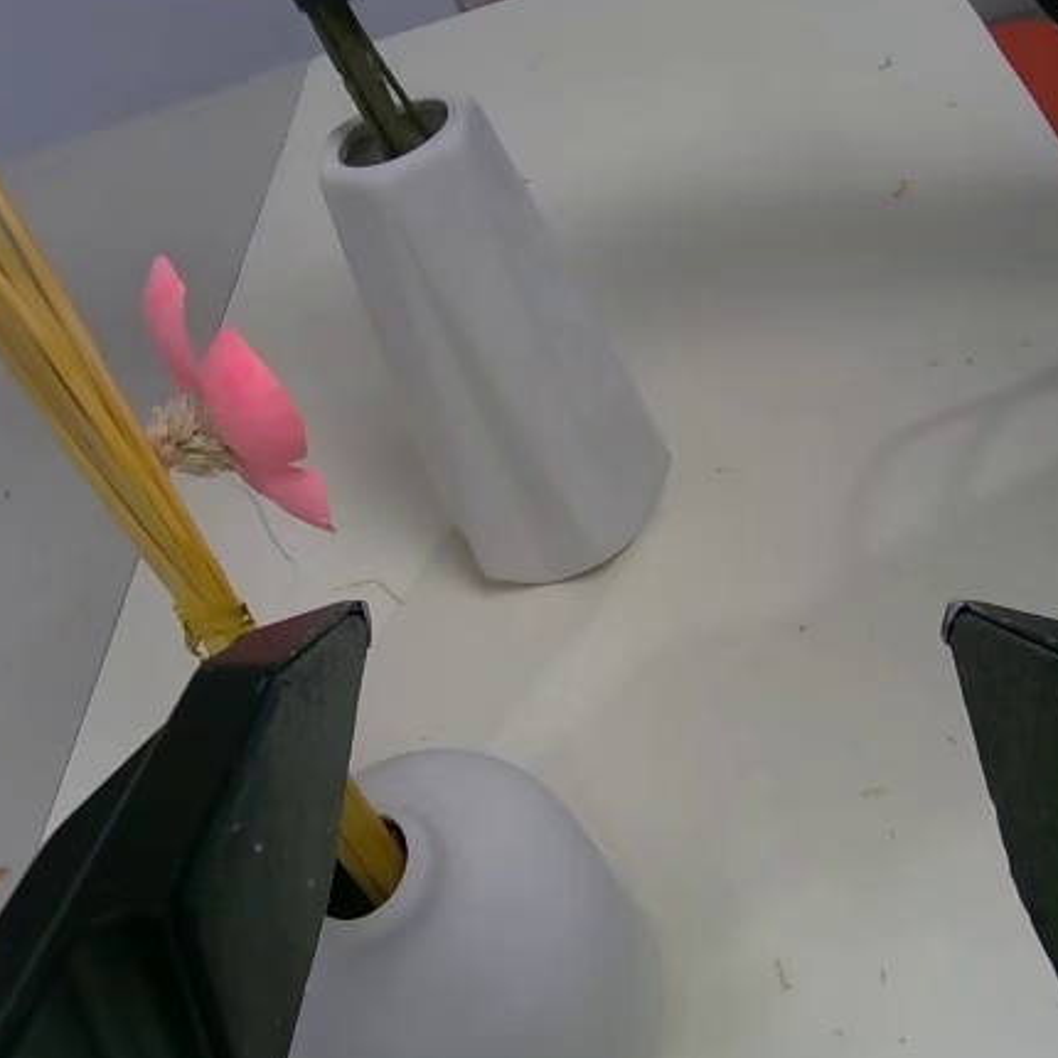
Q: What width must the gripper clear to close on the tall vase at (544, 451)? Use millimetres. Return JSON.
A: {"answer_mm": 56}
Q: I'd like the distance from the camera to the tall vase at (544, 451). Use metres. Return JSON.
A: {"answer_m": 0.284}
